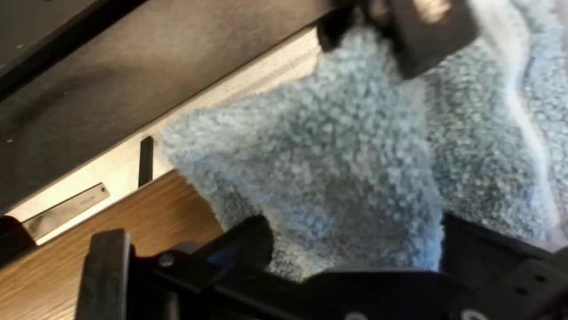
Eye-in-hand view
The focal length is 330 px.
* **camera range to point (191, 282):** 8.5cm
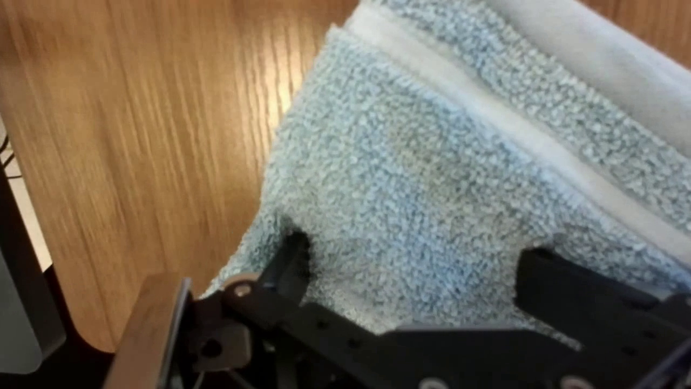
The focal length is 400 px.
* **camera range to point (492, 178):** 12.2cm
